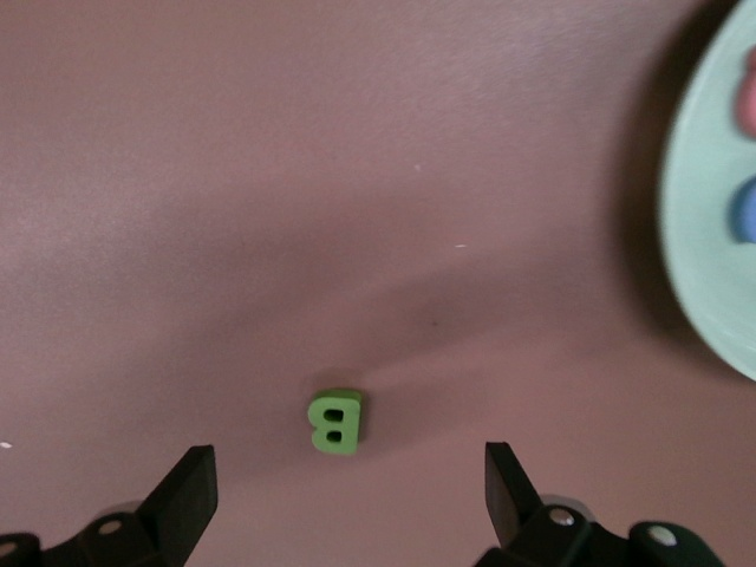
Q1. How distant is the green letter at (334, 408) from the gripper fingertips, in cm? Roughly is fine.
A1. 5

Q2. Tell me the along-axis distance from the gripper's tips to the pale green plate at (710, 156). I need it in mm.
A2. 35

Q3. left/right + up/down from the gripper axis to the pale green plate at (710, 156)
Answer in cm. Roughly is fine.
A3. right by 15 and up by 11

